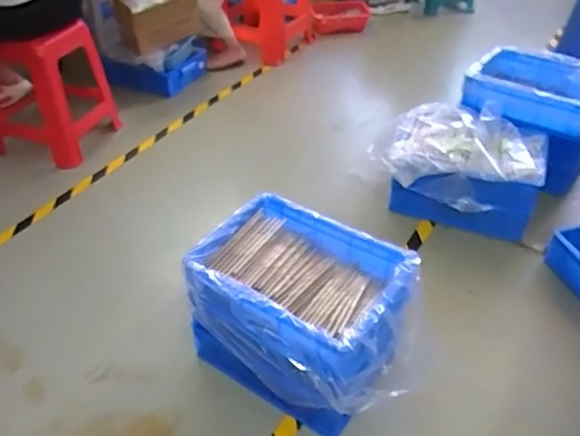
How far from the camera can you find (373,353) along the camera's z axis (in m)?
1.064

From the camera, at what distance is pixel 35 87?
1788mm

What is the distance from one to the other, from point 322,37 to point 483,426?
1860 mm

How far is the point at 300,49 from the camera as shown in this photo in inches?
98.36

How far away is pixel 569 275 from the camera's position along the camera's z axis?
4.830 feet

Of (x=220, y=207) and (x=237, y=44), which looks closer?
(x=220, y=207)

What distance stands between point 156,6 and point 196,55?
0.895ft

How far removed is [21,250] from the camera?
5.094 feet

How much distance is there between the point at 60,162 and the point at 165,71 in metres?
0.529

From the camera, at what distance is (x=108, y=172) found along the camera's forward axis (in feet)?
6.068

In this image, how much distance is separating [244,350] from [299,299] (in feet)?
0.502

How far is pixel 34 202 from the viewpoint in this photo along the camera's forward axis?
1.703m

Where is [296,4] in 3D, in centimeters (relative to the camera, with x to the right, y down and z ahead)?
(3.0, -97.1, 260.2)

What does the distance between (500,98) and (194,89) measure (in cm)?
122.2

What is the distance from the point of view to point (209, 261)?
1216 millimetres

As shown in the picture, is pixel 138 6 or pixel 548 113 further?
pixel 138 6

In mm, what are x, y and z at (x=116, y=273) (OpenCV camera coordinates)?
(-477, 153, 1534)

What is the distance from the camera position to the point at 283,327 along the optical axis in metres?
1.079

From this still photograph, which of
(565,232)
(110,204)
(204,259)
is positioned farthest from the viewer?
(110,204)

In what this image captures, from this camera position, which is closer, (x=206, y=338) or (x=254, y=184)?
(x=206, y=338)

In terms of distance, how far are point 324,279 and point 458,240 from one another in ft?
2.009

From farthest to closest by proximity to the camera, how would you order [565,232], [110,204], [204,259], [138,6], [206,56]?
[206,56]
[138,6]
[110,204]
[565,232]
[204,259]

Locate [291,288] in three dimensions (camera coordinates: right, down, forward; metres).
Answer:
(0.003, 0.146, 1.189)
